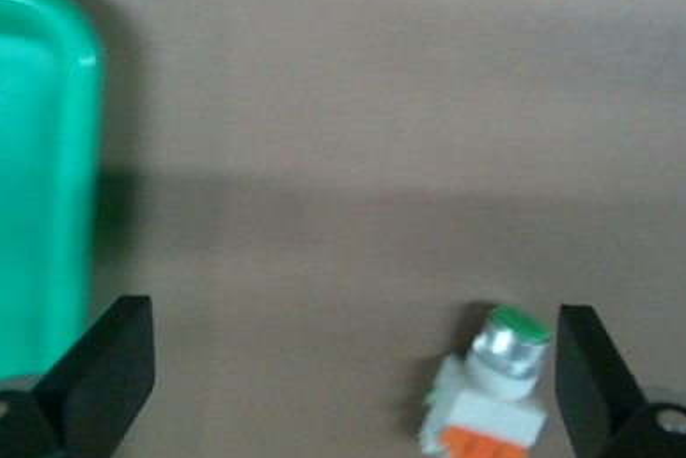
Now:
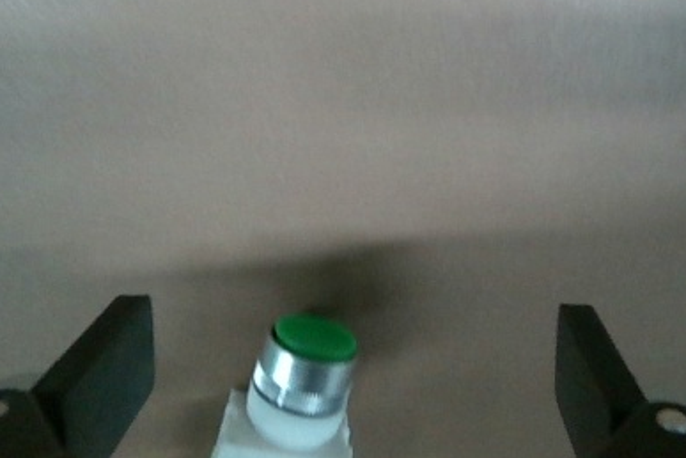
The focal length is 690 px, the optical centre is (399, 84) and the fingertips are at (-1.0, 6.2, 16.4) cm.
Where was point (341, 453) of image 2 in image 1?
[532, 405]
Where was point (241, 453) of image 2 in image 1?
[471, 399]
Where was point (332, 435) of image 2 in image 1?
[528, 392]
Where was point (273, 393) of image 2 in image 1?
[490, 359]
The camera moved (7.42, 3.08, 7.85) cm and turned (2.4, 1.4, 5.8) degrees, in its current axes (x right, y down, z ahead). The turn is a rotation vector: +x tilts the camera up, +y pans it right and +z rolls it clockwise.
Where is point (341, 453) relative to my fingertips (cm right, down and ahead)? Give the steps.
Same point in image 1: (532, 405)
Lens distortion: small
Corrected for the turn = (532, 405) rotated by (-2.4, -1.4, -5.8) degrees = (551, 424)
Shift in x = 551 − 341 = 210 px
Pixels from centre = 551 − 399 = 152 px
Depth = (focal length × move right − pixels from centre × move ahead) / shift = (690 × 7.42 − 152 × 7.85) / 210 = (5119.8 − 1193.2) / 210 = 3926.6 / 210 = 18.7 cm
Right of the camera = (x − centre x) × depth / focal length = (341 − 399) × 18.7 / 690 = -1.6 cm
Down from the camera = (y − centre y) × depth / focal length = (453 − 84) × 18.7 / 690 = 10.0 cm
From the fingertips = (right, down, depth) − fingertips = (-1.6, 10.0, 18.7) − (-1.0, 6.2, 16.4) = (-0.6, 3.8, 2.3) cm
Would the fingertips close on that exact spot? no
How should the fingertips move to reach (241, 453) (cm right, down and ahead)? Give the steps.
Same point in image 1: (471, 399)
Lens distortion: small
Corrected for the turn = (471, 399) rotated by (-2.4, -1.4, -5.8) degrees = (489, 425)
Shift in x = 489 − 241 = 248 px
Pixels from centre = 489 − 399 = 90 px
Depth = (focal length × move right − pixels from centre × move ahead) / shift = (690 × 7.42 − 90 × 7.85) / 248 = (5119.8 − 706.5) / 248 = 4413.3 / 248 = 17.8 cm
Right of the camera = (x − centre x) × depth / focal length = (241 − 399) × 17.8 / 690 = -4.1 cm
Down from the camera = (y − centre y) × depth / focal length = (453 − 84) × 17.8 / 690 = 9.5 cm
From the fingertips = (right, down, depth) − fingertips = (-4.1, 9.5, 17.8) − (-1.0, 6.2, 16.4) = (-3.1, 3.3, 1.4) cm
Would the fingertips close on that exact spot? no
